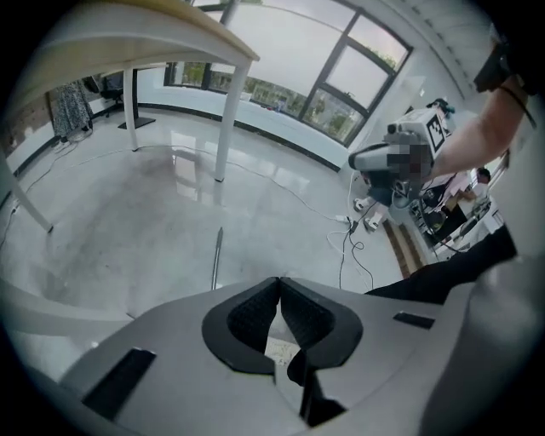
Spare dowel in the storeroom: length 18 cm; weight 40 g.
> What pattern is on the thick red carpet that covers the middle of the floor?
There is no red carpet there; the middle of the floor is bare, shiny and grey.
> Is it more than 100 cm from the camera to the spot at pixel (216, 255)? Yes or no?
no
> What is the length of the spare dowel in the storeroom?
The spare dowel is 18 cm long.
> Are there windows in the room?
Yes, there are.
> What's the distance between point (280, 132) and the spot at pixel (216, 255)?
170.7 cm
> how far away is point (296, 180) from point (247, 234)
74.8 cm
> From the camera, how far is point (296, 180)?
114.6 cm
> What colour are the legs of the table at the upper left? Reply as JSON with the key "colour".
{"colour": "white"}
